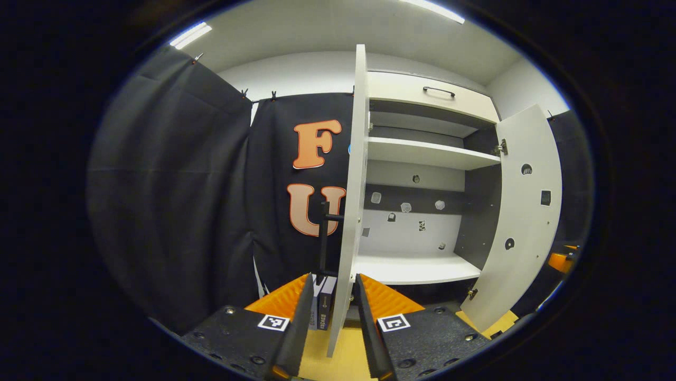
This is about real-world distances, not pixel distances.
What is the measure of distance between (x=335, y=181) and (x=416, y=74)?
0.690 m

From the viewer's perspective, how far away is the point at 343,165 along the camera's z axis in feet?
2.889

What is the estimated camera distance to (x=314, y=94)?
92.6 cm

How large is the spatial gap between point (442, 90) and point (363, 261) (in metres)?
0.773

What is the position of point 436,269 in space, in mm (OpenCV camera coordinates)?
(384, 335, 505)

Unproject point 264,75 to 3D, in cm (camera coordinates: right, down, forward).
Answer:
(-60.0, -110.2, 98.2)

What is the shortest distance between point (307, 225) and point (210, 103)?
0.904m

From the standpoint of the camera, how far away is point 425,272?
48.8cm

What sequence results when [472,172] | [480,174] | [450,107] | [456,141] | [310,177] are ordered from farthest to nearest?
[310,177] → [456,141] → [472,172] → [480,174] → [450,107]

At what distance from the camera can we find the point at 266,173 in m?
0.944

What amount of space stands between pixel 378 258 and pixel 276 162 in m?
0.803

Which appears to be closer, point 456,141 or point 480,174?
point 480,174

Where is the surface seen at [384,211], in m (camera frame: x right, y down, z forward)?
(0.212, 0.094, 0.719)

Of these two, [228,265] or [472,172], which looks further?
[228,265]

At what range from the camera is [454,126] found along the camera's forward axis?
51.1cm

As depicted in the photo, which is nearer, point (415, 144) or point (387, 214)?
point (415, 144)

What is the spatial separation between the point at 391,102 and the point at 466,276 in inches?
28.23

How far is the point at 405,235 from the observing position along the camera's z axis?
70.5cm

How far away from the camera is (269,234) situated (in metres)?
0.954

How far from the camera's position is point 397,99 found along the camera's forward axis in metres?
0.409

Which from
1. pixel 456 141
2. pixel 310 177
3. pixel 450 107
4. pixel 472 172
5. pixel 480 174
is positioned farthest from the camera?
pixel 310 177

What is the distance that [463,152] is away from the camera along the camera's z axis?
0.382 m

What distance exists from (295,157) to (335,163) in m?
0.236
